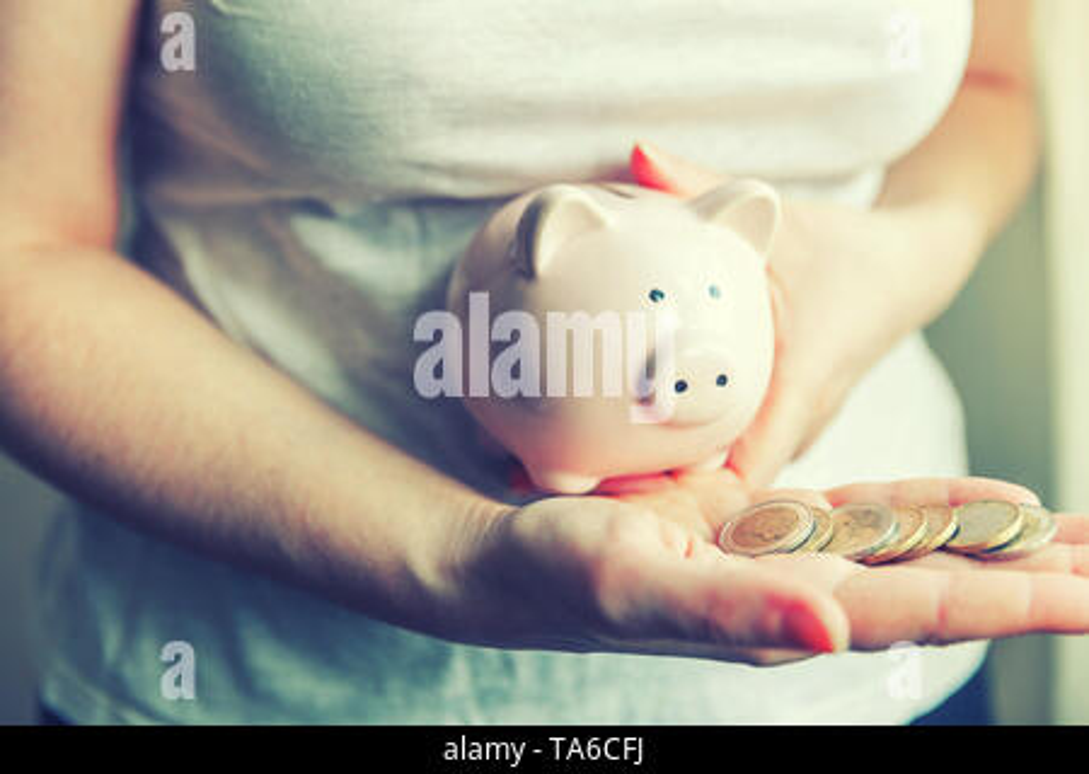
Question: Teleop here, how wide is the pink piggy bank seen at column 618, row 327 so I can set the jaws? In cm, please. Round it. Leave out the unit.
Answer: 8

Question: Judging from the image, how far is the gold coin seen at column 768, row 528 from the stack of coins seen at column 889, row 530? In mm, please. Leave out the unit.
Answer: 31

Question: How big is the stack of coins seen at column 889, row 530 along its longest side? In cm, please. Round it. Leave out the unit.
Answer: 9

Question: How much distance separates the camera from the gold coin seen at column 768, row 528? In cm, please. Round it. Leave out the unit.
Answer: 45

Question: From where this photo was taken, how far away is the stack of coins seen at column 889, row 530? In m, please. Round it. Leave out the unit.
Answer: 0.45

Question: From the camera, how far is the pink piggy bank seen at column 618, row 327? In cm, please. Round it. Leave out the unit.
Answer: 44

